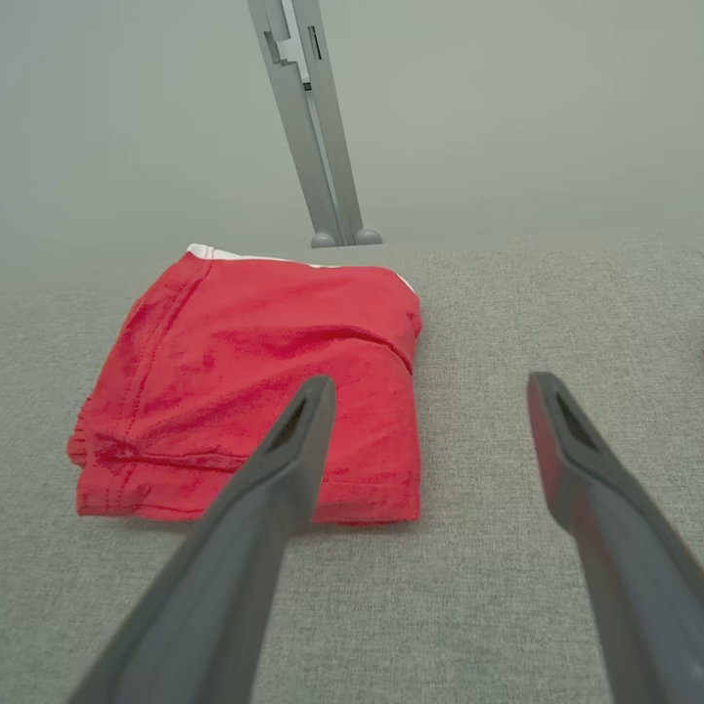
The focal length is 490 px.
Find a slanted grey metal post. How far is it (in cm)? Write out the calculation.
Pixel: (307, 101)
Edges: (285, 129), (340, 114)
Size in the image = √((340 − 285)² + (129 − 114)²) = 57 px
True size ≈ 7.8 cm
Distance from the camera = focal length × true size ÷ size in the image = 490 × 7.8 ÷ 57 = 67.1 cm
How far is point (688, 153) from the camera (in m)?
0.612
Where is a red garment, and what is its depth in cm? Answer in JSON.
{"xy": [245, 324], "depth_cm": 24.9}
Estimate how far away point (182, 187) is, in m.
0.711
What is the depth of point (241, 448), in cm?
20.7
